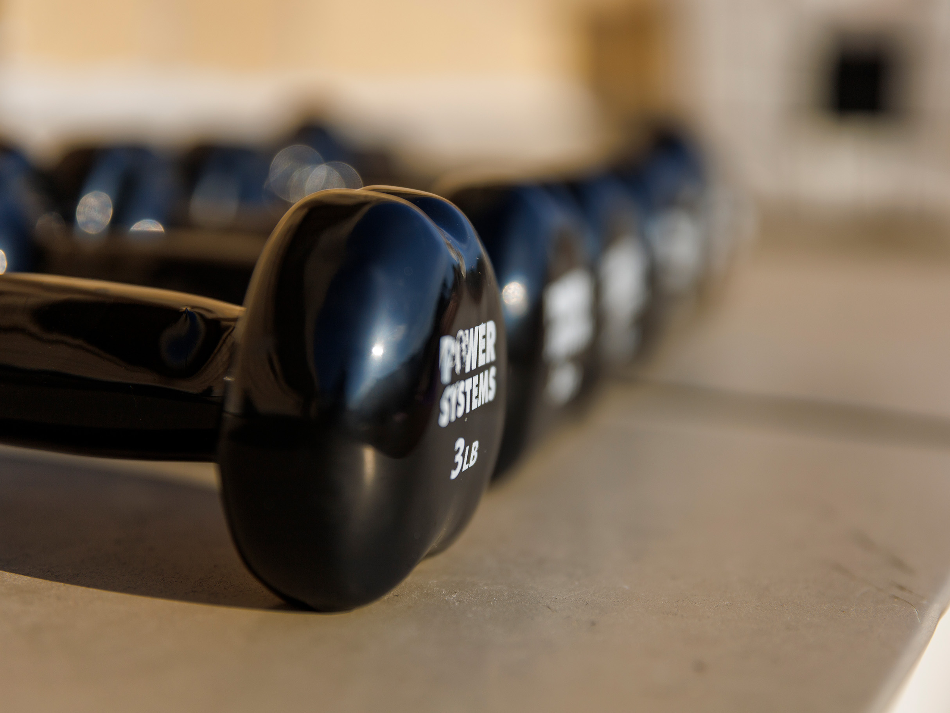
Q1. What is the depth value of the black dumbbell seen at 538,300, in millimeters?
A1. 346 mm

